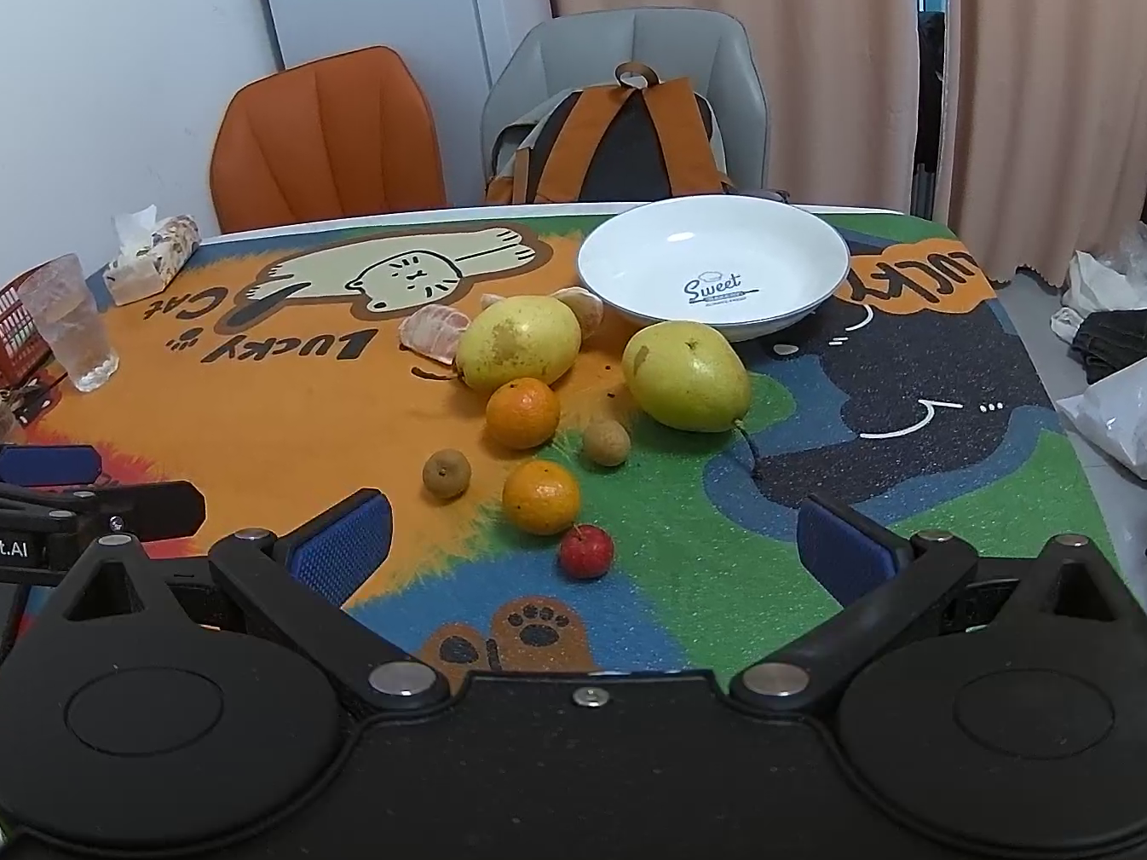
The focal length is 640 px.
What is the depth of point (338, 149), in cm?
117.4
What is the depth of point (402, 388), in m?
0.445
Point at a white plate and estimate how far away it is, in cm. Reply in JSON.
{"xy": [740, 267], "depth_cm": 50.8}
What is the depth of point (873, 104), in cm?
147.6
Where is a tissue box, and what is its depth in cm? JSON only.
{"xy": [139, 274], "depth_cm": 63.8}
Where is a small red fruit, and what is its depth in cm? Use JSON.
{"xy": [584, 551], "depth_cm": 29.1}
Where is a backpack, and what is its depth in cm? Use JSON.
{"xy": [603, 143], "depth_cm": 87.9}
